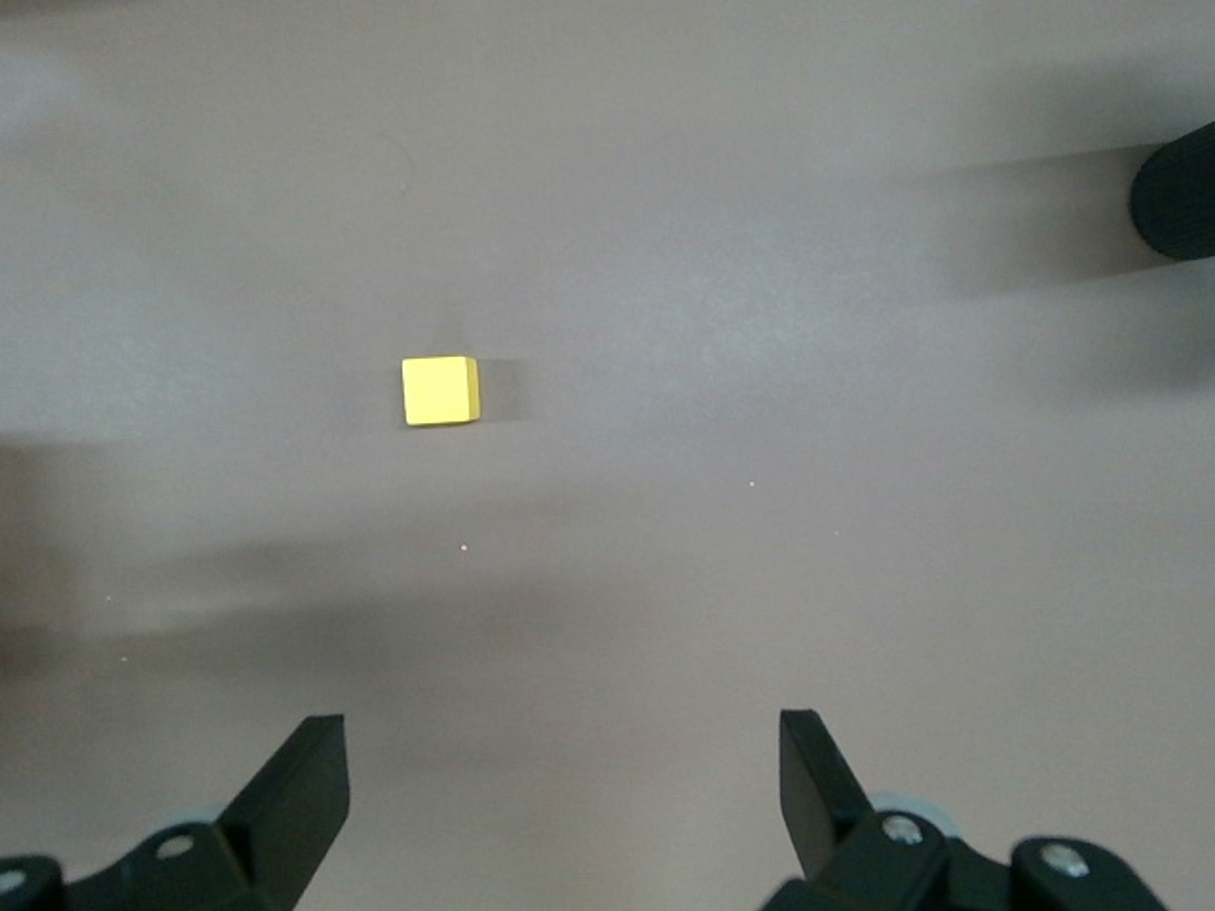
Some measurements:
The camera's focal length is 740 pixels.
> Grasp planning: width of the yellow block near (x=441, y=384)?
about 2.2 inches
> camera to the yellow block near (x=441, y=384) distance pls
about 21.9 inches
